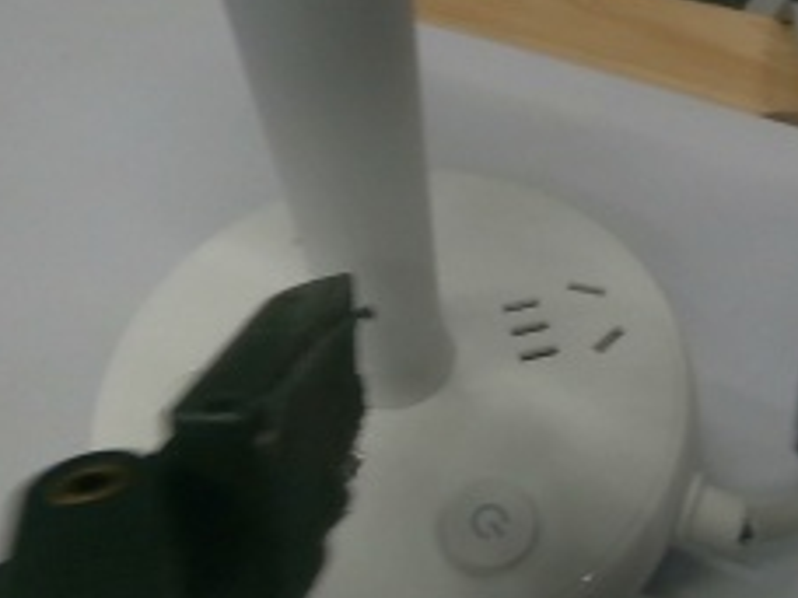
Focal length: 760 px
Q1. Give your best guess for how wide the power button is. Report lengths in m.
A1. Approx. 0.016 m

